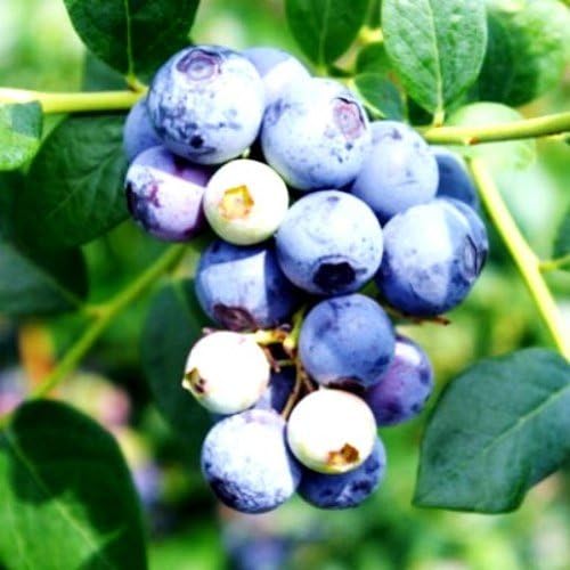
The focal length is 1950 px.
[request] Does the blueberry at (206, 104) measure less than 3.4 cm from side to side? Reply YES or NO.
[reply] YES
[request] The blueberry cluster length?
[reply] 6 cm
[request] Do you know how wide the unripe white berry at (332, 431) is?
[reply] 1 cm
